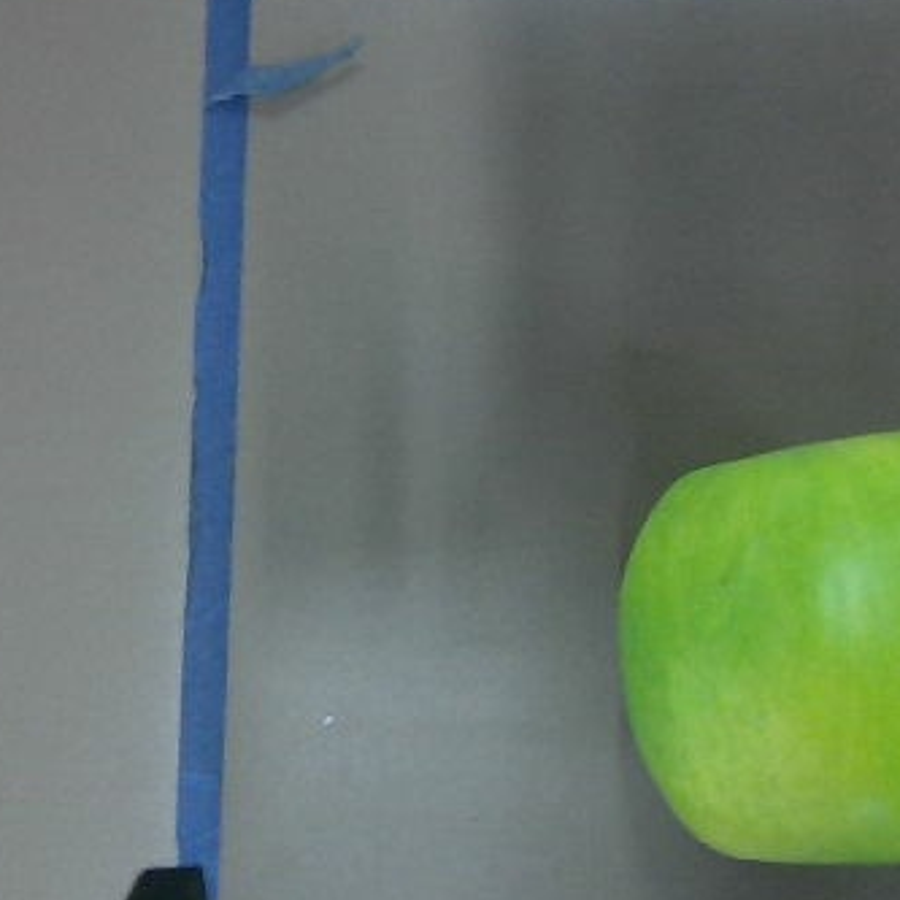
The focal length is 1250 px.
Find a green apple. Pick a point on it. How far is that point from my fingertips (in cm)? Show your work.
Where the fingertips would meet: pixel (582, 889), depth: about 16.0 cm
Green apple: pixel (860, 644), depth: about 19.7 cm
Forward = object depth - fingertip depth = 19.7 - 16.0 = 3.7 cm
Right of the fingertips: about 4.6 cm
Down from the fingertips: about -2.5 cm
Distance = sqrt(forward^2 + right^2 + down^2) = sqrt(3.7^2 + 4.6^2 + (-2.5)^2) = 6.4 cm
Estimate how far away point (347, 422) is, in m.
0.273
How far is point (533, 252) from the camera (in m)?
0.272
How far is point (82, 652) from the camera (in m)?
0.275
